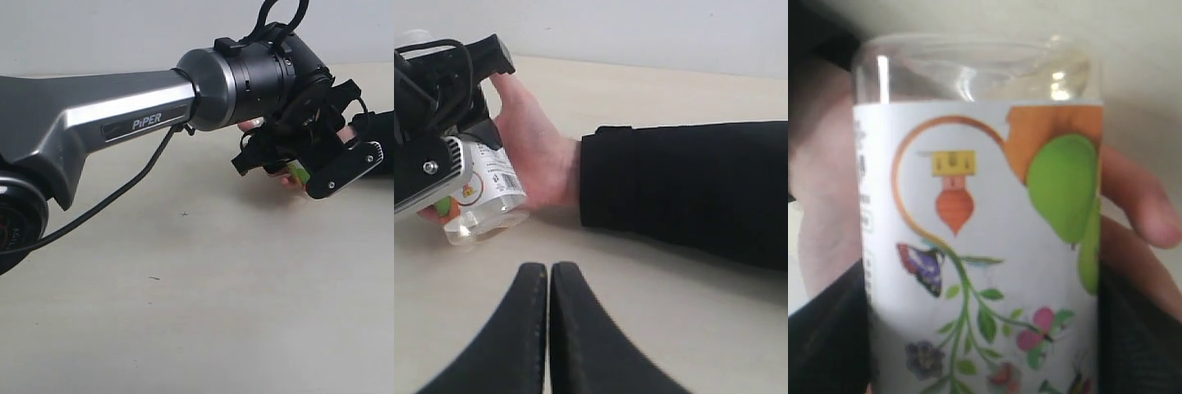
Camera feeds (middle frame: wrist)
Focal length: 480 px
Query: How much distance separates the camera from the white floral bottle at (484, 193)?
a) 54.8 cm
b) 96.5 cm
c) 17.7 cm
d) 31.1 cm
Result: d
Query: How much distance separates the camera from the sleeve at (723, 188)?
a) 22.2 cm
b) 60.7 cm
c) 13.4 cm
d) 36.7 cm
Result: d
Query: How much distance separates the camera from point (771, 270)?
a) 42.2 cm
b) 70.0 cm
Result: a
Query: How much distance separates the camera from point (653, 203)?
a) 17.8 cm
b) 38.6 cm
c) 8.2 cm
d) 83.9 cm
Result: b
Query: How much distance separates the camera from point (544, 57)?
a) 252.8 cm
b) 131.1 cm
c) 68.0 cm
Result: c
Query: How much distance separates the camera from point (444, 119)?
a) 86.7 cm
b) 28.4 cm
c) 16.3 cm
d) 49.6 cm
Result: b
